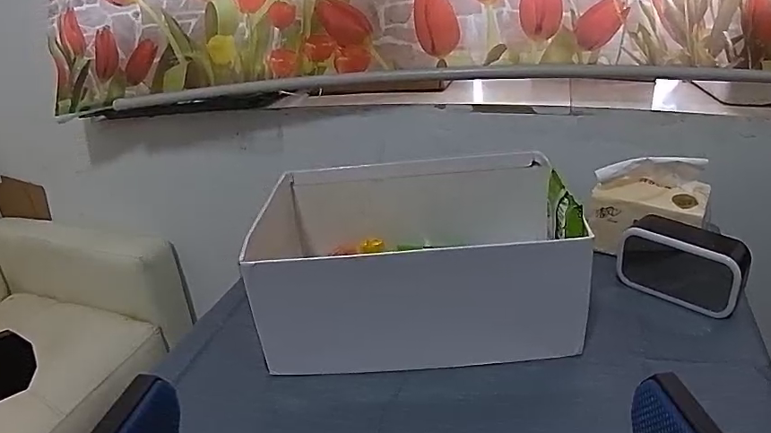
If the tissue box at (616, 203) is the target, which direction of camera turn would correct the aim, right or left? Right
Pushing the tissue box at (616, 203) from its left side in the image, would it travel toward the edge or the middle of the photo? The edge
